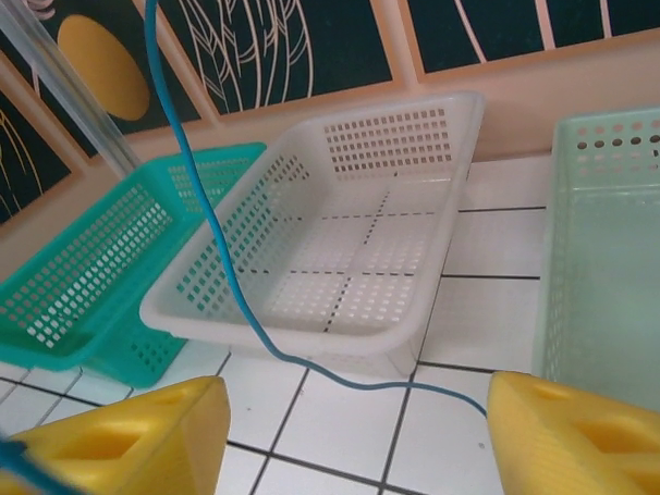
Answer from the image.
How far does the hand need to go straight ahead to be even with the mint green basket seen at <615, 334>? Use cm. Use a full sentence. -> Ignoring sideways offset, the mint green basket seen at <615, 334> is ahead of the fingertips along the gripper's axis by 18.8 cm.
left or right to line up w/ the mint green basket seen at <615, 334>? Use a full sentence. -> Aligning the TCP with the mint green basket seen at <615, 334> requires a shift to the right.
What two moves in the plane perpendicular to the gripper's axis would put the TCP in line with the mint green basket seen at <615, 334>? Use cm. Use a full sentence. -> The in-plane displacement from the gripper axis to the mint green basket seen at <615, 334> amounts to 19.9 cm right and 13.6 cm down.
